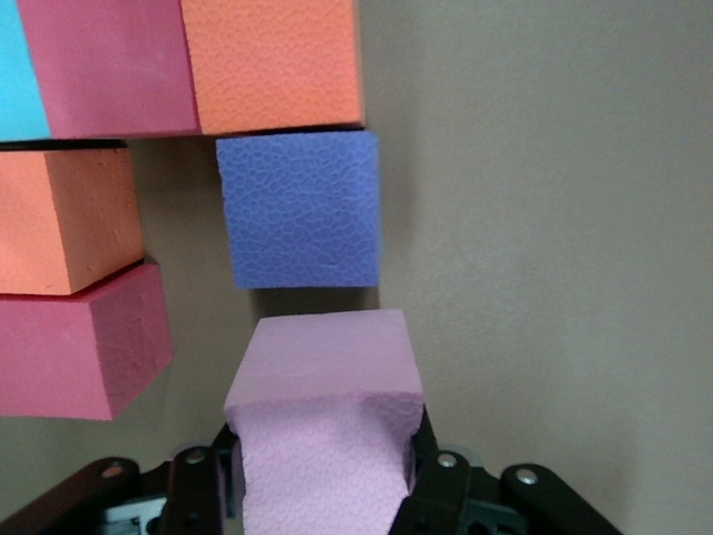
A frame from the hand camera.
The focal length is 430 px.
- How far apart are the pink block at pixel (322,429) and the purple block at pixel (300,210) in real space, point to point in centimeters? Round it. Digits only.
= 8
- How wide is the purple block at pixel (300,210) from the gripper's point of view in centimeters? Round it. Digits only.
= 6
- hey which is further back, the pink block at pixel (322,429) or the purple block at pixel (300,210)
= purple block
